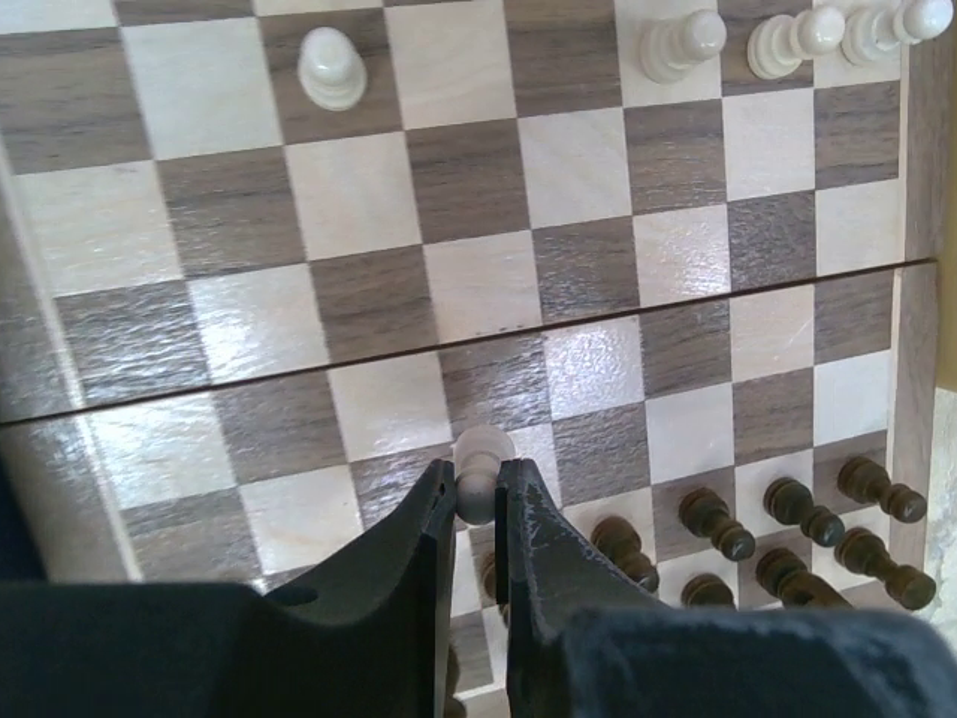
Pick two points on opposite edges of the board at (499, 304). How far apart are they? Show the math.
True size ≈ 26.7 cm
Opposite edges: (47, 304), (933, 304)
Size in pixels = 933 − 47 = 886 px
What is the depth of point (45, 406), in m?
0.162
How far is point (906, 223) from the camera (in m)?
0.210
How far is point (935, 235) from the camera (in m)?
0.213
